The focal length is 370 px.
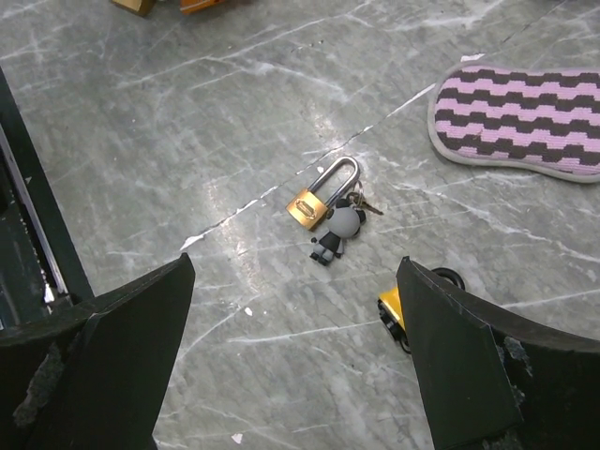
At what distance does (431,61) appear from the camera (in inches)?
12.98

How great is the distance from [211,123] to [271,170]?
8.2 cm

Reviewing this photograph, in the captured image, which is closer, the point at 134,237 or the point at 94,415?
the point at 94,415

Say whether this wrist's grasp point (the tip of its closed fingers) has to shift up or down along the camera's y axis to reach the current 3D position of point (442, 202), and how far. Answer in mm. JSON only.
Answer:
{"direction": "up", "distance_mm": 35}

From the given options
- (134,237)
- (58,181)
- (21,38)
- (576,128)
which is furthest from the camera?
(21,38)

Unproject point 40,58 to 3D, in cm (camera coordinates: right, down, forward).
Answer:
(-31.0, -19.2, 42.5)

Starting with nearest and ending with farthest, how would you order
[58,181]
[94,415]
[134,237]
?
[94,415]
[134,237]
[58,181]

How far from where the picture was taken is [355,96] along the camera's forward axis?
1.113 ft

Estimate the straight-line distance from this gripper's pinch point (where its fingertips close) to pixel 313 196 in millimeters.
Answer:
177

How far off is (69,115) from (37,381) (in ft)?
1.40

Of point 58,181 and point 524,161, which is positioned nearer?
point 524,161

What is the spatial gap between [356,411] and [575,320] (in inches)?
7.18

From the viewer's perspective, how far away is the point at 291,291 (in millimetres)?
324

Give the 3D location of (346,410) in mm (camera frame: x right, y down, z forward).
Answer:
(32, 153, 299)

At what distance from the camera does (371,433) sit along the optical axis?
293 millimetres

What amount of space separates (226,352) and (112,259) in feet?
0.50

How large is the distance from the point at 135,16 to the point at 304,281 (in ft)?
1.14

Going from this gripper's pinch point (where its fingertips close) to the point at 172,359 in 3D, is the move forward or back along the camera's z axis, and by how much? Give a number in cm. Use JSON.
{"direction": "back", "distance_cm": 2.2}

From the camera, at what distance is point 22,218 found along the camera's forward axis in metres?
0.39

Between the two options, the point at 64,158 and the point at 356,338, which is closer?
the point at 356,338

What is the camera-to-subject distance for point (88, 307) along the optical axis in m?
0.09

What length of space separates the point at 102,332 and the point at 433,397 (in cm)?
9.1

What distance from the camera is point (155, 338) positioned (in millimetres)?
113

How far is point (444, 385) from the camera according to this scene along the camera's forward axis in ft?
0.32

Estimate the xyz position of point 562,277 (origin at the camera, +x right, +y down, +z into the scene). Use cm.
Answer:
(19.8, 4.3, 28.3)

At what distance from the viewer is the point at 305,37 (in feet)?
1.18

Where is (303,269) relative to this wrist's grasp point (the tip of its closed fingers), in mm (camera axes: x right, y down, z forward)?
(2, 22, 175)
